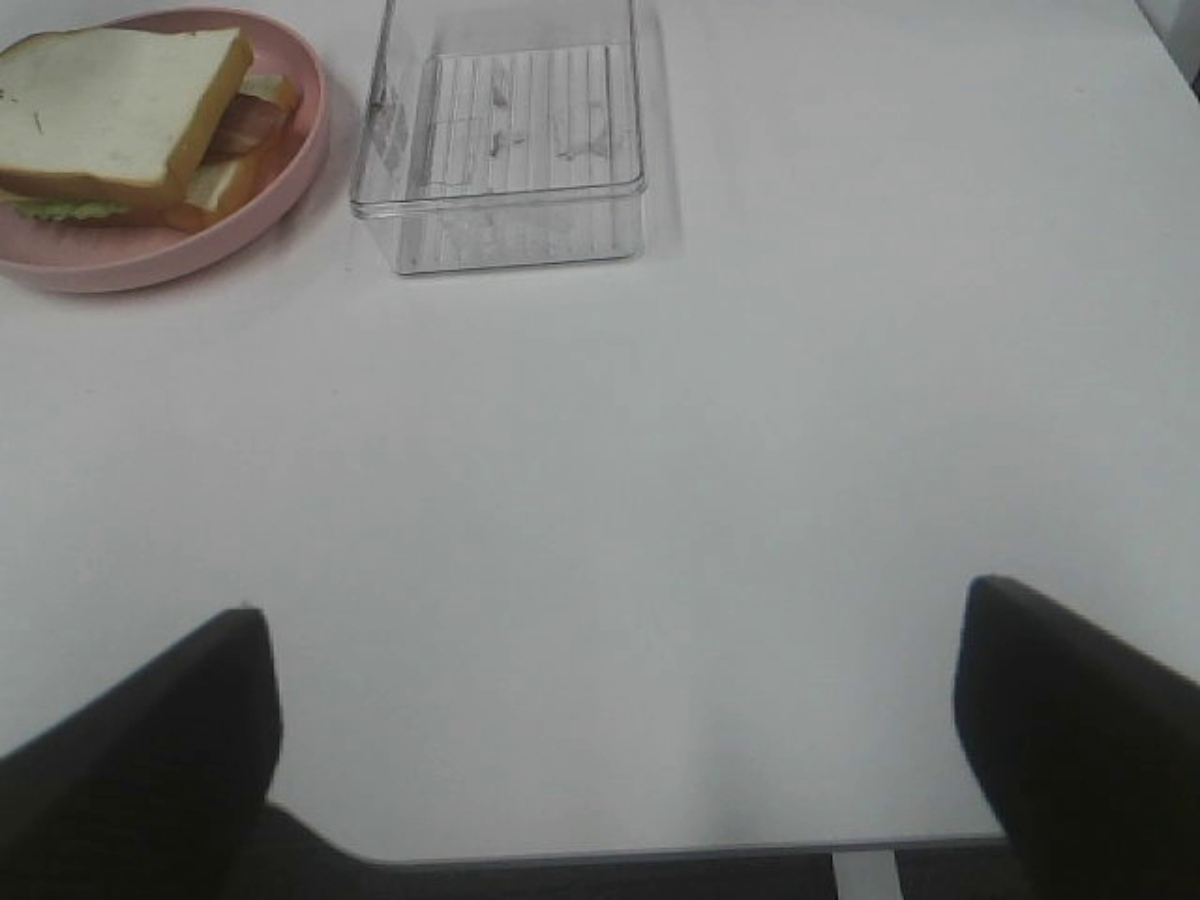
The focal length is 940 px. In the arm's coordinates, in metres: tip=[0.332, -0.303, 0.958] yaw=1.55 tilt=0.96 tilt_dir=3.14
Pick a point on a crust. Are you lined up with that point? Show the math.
Crust: at (143, 195)
Where the gripper would land if lowered vertically: (600, 896)
Offset right in the image ~ -0.211 m
Offset up in the image ~ 0.293 m
Image right, in the arm's axes = (cos(yaw), sin(yaw)) = (cos(1.55), sin(1.55)) = (0.021, 1.000)
Image up, in the arm's axes = (-sin(yaw), cos(yaw)) = (-1.000, 0.021)
Move = offset right * image right + offset up * image up = -0.211 * (0.021, 1.000) + 0.293 * (-1.000, 0.021) = (-0.297, -0.205) m
Target = tip + move = (0.332, -0.303) + (-0.297, -0.205) = (0.035, -0.508) m
Length of the move = sqrt((-0.297)**2 + (-0.205)**2) = 0.361 m
Lined up (within 0.02 m)? 0.361 >= 0.02, so no
